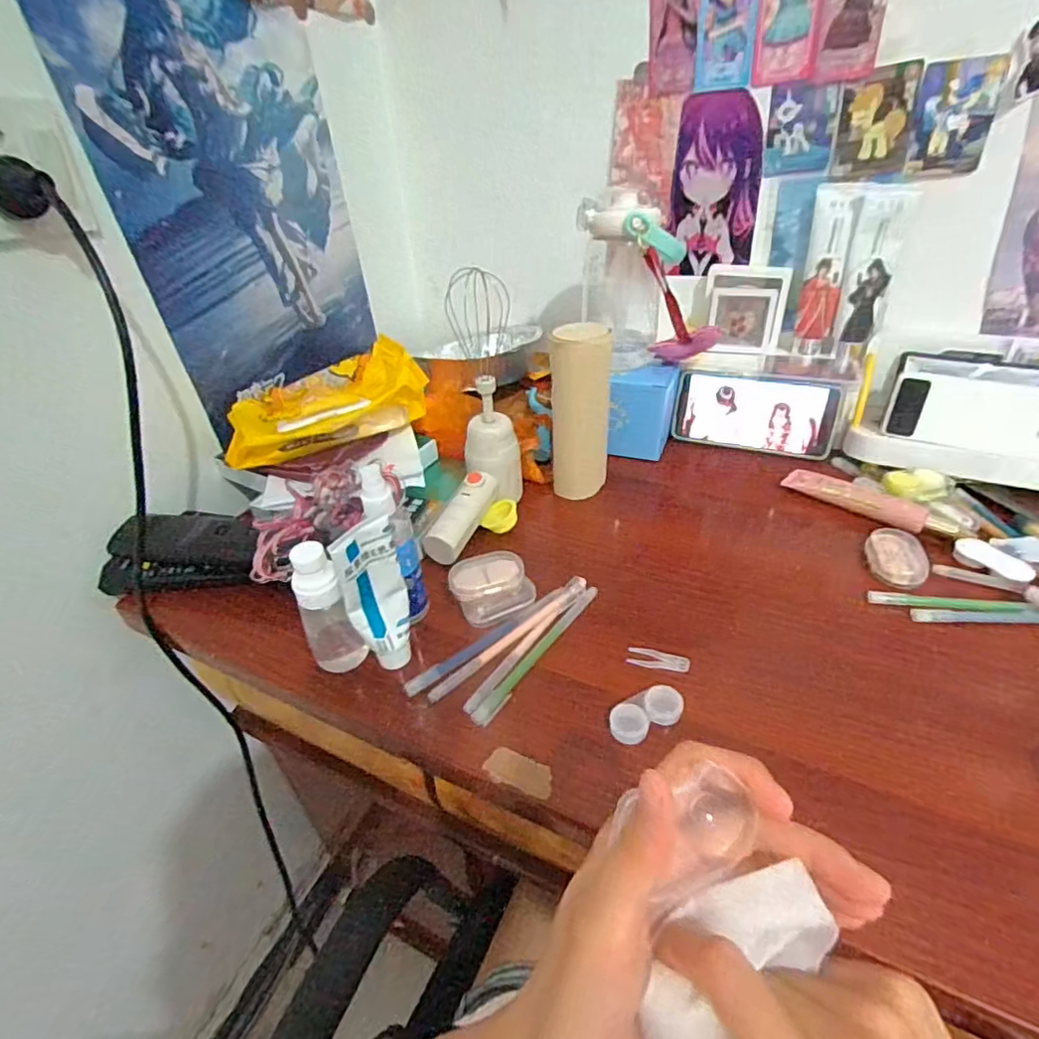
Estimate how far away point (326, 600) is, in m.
0.391
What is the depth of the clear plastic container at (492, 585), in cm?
46.6
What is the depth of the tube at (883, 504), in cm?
54.2
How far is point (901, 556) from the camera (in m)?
0.475
